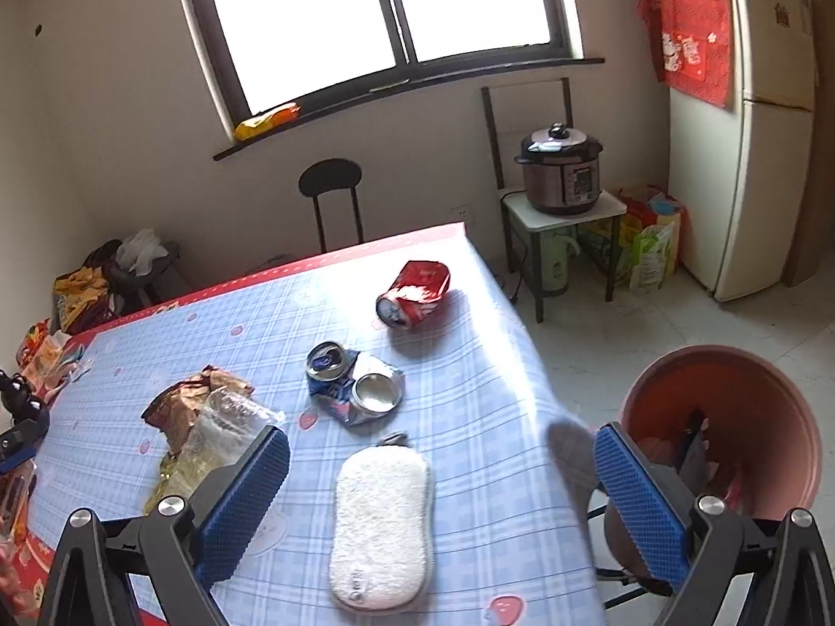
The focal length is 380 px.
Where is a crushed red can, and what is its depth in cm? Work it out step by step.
Pixel: (421, 283)
Edges: (388, 325), (440, 262)
Size in the image = sqrt((440 - 388)^2 + (325 - 262)^2) = 82 px
Physical size ≈ 10.4 cm
Depth = focal length * physical size / size in the image = 380 * 10.4 / 82 = 48.2 cm
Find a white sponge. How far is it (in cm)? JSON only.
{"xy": [380, 568], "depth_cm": 23.8}
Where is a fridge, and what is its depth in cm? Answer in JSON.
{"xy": [738, 161], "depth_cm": 91.2}
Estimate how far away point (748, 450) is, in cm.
35.2
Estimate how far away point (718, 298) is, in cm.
126.6
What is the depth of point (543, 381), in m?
0.338
